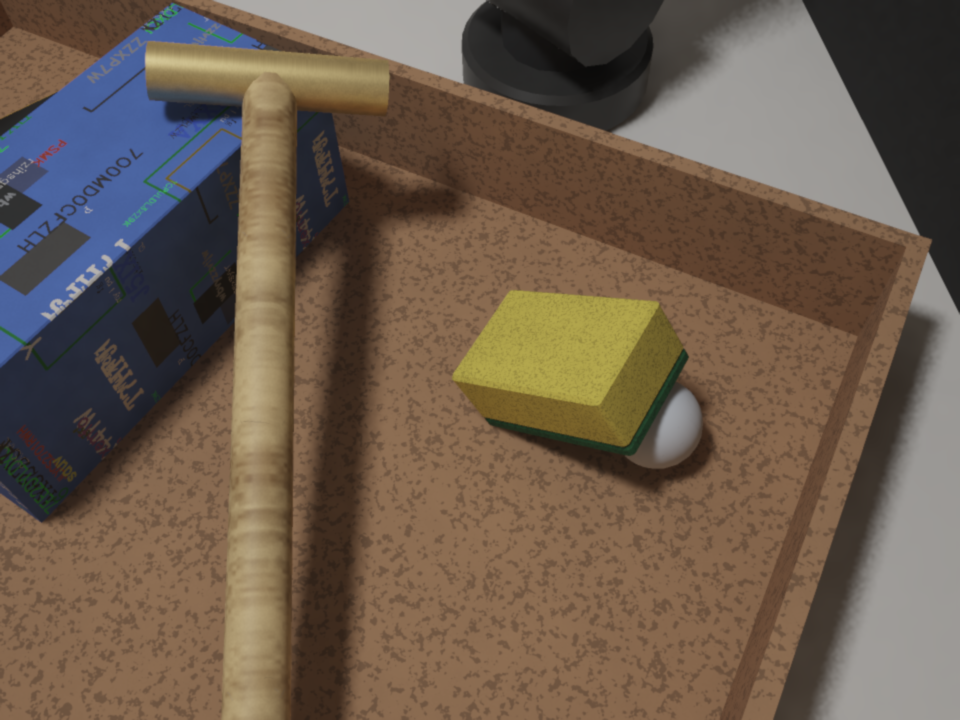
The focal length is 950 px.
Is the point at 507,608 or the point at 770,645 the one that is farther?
the point at 507,608

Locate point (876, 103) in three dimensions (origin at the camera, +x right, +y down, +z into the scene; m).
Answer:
(0.237, -0.153, 0.569)

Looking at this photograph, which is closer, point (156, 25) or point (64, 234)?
point (64, 234)

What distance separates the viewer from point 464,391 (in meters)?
0.453

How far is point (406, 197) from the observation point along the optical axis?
0.557m

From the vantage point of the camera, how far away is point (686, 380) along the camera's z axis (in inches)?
19.06

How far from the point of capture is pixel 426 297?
1.695 feet

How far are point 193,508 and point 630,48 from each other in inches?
14.46

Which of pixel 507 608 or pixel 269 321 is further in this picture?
pixel 507 608

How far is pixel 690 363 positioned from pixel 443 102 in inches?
7.48

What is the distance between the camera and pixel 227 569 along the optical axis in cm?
36.6

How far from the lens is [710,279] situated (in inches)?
20.34

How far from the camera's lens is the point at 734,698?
1.217 ft

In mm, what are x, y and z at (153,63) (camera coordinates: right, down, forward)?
(-147, -134, 429)

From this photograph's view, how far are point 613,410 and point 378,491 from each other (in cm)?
12.6

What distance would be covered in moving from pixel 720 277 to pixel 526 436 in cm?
14.1

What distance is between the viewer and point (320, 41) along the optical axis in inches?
20.68
